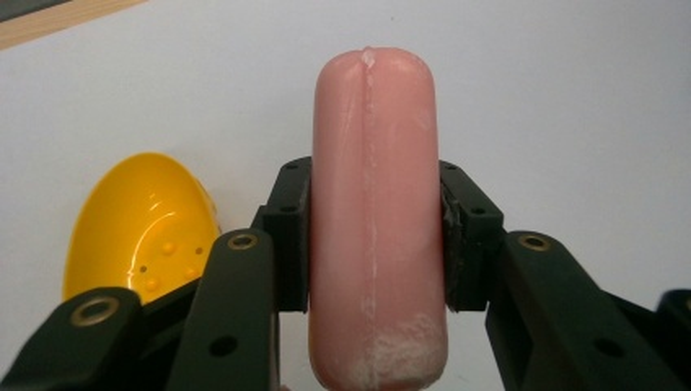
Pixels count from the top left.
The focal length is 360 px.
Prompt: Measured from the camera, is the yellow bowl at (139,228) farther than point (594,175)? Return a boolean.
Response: False

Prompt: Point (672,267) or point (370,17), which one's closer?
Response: Point (672,267)

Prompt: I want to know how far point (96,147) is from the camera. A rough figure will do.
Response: 26 cm

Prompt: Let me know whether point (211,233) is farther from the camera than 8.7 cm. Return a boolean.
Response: True

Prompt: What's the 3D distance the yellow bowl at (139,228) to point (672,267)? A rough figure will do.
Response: 34 cm

